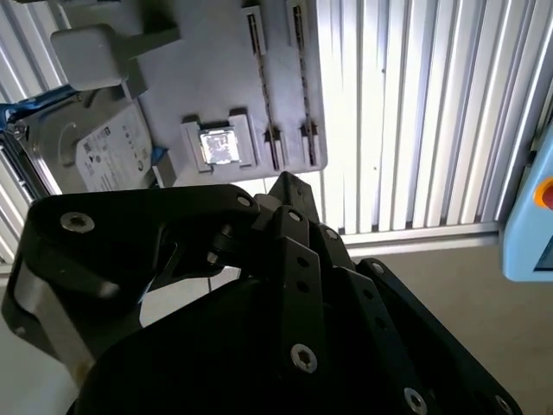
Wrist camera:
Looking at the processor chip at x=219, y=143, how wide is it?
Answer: To grasp the processor chip at x=219, y=143, the gripper must open about 0.036 metres.
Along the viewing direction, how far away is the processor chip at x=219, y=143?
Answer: In camera coordinates, the processor chip at x=219, y=143 has a depth of 0.329 metres.
